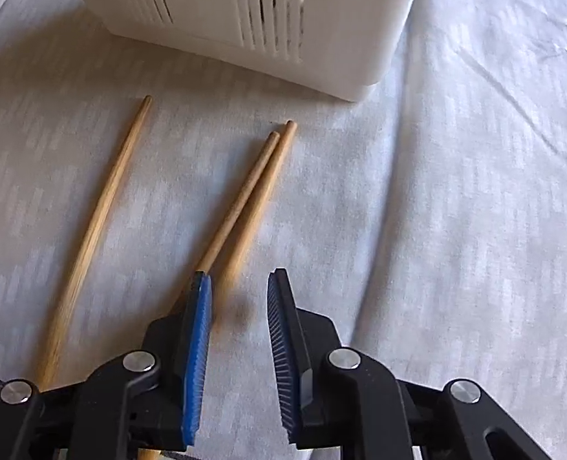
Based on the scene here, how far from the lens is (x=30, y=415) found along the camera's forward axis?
60mm

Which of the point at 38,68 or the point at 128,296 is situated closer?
the point at 128,296

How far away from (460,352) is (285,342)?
7.8cm

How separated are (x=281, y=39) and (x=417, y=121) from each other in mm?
65

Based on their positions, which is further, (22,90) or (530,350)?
(22,90)

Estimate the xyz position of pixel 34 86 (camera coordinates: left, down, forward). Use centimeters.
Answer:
(12.1, -6.9, 15.9)

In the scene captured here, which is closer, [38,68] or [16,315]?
[16,315]

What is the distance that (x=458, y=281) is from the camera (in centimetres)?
13.7

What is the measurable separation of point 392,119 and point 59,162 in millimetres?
141

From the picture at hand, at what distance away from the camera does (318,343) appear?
0.304 feet

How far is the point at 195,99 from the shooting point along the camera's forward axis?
0.155 m

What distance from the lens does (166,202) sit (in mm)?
145

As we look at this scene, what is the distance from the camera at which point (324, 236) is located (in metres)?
0.142

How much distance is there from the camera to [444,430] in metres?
0.070

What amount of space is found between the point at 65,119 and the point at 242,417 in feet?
0.472

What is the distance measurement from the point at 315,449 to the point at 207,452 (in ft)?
0.123

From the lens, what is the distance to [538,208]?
14.4 cm

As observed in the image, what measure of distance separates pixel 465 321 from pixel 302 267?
0.065 m

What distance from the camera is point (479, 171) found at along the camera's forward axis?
0.147 meters

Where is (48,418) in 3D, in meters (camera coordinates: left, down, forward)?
(0.047, 0.041, 0.066)

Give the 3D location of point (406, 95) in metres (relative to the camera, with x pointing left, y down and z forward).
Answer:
(-0.053, -0.055, 0.155)
